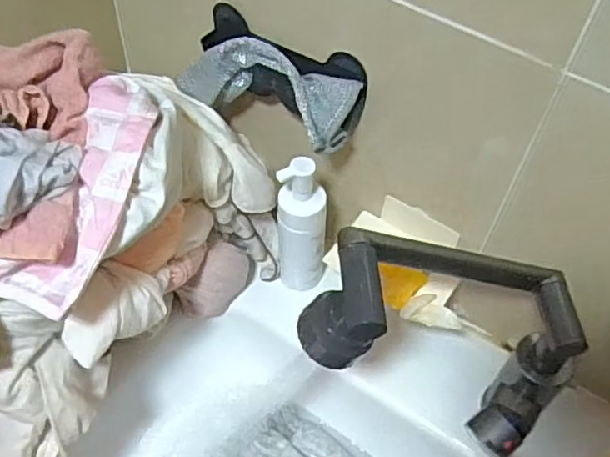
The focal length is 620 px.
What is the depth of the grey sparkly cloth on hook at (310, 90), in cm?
55.4
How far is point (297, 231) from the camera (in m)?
0.575
